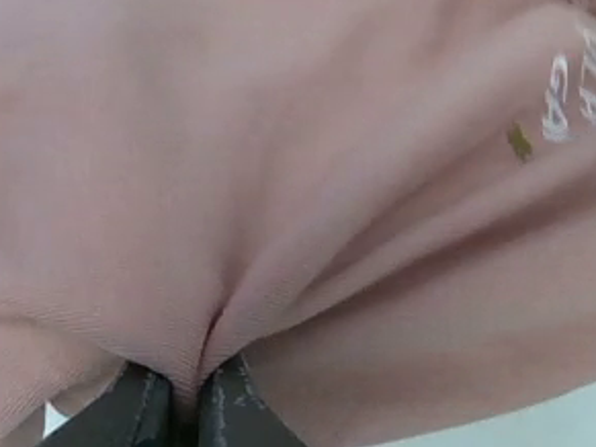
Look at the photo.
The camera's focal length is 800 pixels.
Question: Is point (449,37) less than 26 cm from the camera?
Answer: no

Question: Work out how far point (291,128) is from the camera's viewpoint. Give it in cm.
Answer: 31.2 cm

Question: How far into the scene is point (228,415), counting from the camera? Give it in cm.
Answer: 9.9 cm

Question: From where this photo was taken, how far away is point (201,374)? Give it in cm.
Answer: 11.8 cm

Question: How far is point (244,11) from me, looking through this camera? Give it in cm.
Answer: 34.7 cm

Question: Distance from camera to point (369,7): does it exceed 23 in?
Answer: no

